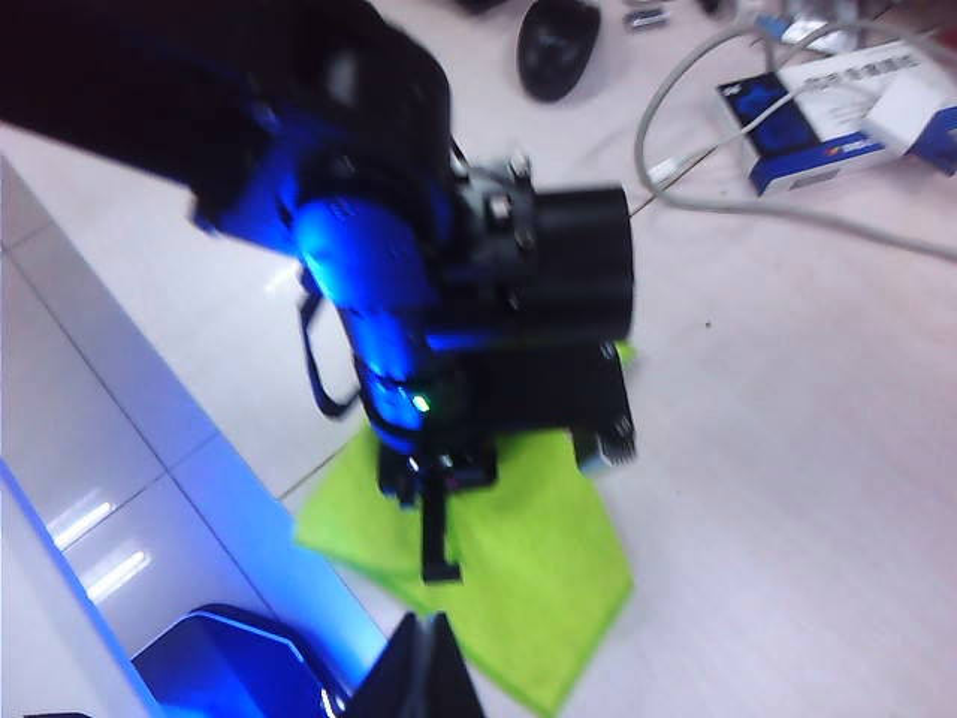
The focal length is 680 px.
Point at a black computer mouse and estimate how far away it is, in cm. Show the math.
Position in the image: (559, 29)
Endpoints: (519, 36), (587, 58)
Apparent size = √((587 - 519)² + (58 - 36)²) = 71 px
Physical size ≈ 5.7 cm
Depth = focal length · physical size / apparent size = 680 · 5.7 / 71 = 54.6 cm
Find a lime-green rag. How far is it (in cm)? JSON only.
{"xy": [543, 590], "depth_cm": 37.6}
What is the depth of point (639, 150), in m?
0.533
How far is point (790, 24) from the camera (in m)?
0.583
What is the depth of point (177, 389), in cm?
128.1
